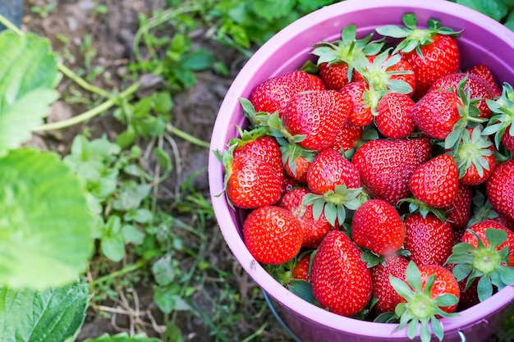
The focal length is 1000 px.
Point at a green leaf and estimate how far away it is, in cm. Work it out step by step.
Location: (112, 239)
Edges: (112, 216), (113, 261)
Apparent span = sqrt((113 - 112)^2 + (261 - 216)^2) = 45 px
Actual span: about 3.1 cm
Depth = focal length * actual span / apparent span = 1000 * 3.1 / 45 = 68.9 cm
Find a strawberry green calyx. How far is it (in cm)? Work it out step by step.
Location: (415, 34)
Edges: (378, 33), (461, 31)
Apparent span = sqrt((461 - 378)^2 + (33 - 31)^2) = 83 px
Actual span: about 4.7 cm
Depth = focal length * actual span / apparent span = 1000 * 4.7 / 83 = 56.6 cm
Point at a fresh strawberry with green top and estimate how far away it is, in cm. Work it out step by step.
Location: (341, 275)
Edges: (331, 231), (349, 316)
Apparent span = sqrt((349 - 331)^2 + (316 - 231)^2) = 87 px
Actual span: about 4.6 cm
Depth = focal length * actual span / apparent span = 1000 * 4.6 / 87 = 52.9 cm
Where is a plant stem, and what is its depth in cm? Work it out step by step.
Location: (89, 111)
Edges: (34, 130), (139, 85)
Apparent span = sqrt((139 - 34)^2 + (130 - 85)^2) = 114 px
Actual span: about 8.3 cm
Depth = focal length * actual span / apparent span = 1000 * 8.3 / 114 = 72.8 cm
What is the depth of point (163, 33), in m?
0.768
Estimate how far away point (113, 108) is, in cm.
74.0
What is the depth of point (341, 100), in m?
0.545
